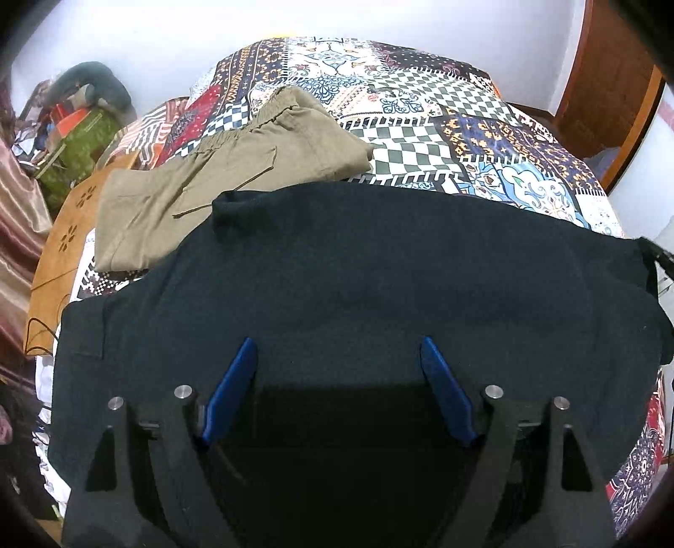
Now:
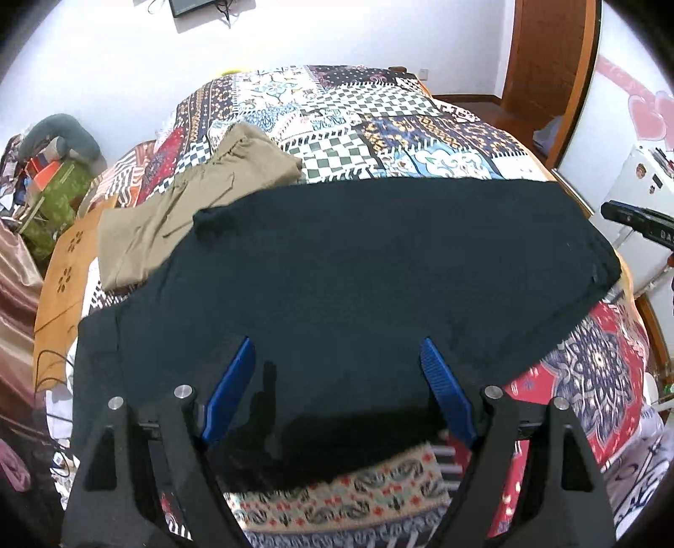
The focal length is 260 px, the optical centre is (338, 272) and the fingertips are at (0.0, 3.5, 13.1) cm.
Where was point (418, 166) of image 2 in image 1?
[505, 186]
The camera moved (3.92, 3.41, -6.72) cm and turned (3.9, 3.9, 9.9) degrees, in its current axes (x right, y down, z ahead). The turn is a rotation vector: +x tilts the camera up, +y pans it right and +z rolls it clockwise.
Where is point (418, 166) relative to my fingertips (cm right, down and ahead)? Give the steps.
Same point in image 1: (505, 186)
Lens distortion: too large to triangulate
Depth ≈ 29.8 cm
Right of the camera ≈ 10.1 cm
Down from the camera ≈ -13.3 cm
Offset = (right, down, depth) − fingertips = (10.1, -13.3, 29.8) − (0.0, 3.5, 13.1) = (10.1, -16.8, 16.7) cm
Between the fingers? no
